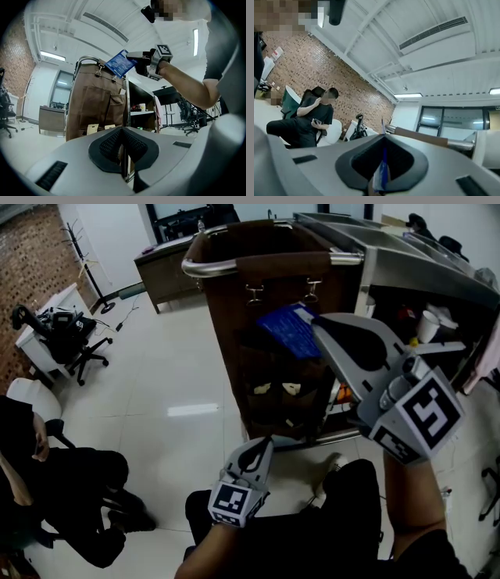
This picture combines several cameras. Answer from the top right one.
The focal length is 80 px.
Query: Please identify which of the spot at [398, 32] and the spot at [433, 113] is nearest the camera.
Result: spot at [398, 32]
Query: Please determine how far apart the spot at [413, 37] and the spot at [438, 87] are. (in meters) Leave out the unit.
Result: 1.86
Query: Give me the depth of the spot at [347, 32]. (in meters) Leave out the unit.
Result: 1.81
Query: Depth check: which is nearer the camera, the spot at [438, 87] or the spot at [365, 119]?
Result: spot at [438, 87]
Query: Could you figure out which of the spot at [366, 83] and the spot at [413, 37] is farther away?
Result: spot at [366, 83]
